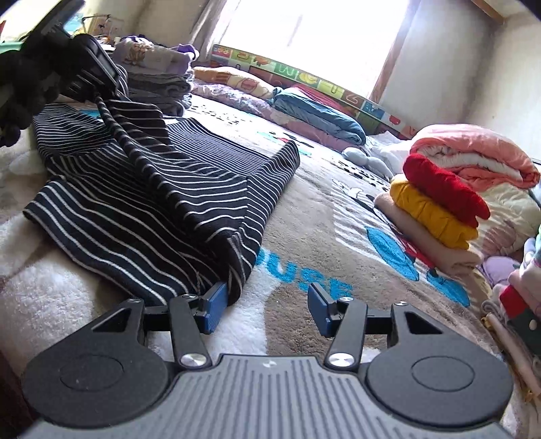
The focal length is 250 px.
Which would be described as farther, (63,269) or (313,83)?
(313,83)

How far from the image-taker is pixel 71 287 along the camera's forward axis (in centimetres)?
11.3

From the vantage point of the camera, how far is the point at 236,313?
0.152 meters

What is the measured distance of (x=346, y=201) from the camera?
1.516ft

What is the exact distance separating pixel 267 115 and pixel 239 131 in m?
0.703

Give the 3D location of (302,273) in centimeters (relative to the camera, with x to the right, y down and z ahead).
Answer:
(3.0, 3.9, 21.1)

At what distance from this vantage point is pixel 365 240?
12.63 inches

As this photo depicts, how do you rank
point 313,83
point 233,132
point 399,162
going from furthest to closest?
point 313,83
point 399,162
point 233,132

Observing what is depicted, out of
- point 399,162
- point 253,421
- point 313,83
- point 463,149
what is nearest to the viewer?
point 253,421

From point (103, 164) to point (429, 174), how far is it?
50.8cm

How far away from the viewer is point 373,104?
153.1 centimetres

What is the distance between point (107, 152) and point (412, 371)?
12.07 inches

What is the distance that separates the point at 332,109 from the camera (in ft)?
4.329

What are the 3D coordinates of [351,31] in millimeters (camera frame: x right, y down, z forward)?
(641, -1507, 1413)

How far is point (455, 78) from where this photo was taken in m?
1.298

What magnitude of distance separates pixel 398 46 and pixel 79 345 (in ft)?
7.014

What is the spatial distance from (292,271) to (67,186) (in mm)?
204

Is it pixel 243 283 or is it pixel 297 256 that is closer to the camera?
pixel 243 283

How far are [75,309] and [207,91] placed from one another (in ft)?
4.768

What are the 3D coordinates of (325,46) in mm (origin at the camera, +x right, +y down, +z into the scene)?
(439, -1380, 1512)

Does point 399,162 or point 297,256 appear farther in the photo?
point 399,162

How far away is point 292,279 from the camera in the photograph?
20.0 centimetres

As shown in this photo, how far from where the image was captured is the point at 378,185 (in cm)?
79.3
